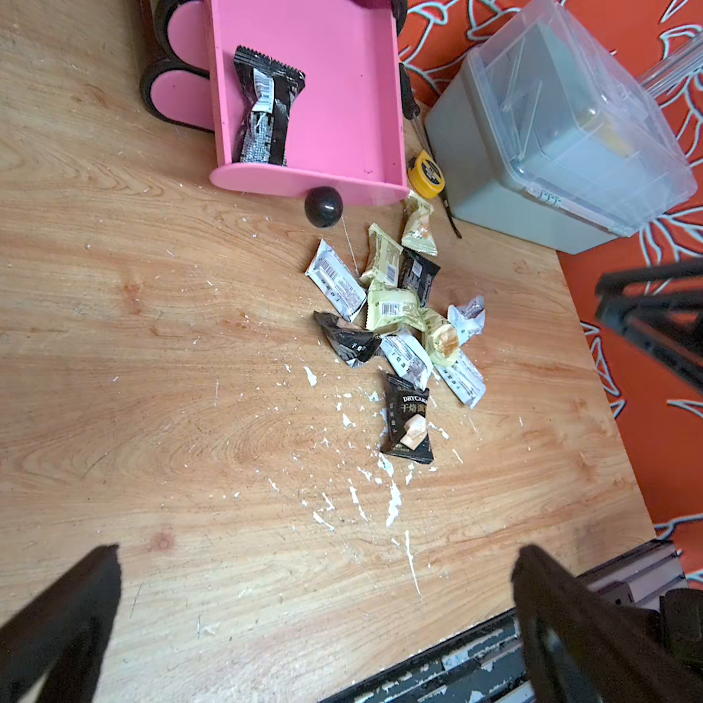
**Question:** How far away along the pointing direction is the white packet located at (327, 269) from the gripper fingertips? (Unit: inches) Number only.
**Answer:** 13.0

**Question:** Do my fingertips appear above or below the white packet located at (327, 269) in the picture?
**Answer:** below

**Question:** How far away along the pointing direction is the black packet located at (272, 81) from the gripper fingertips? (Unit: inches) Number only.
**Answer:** 11.8

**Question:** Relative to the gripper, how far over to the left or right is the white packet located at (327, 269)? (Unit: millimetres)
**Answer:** right 16

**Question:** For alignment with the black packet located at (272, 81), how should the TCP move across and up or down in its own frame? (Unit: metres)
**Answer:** left 0.031, then up 0.118

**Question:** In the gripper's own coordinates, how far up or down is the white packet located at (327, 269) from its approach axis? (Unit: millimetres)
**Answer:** down 34

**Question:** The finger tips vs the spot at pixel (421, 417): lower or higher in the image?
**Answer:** lower

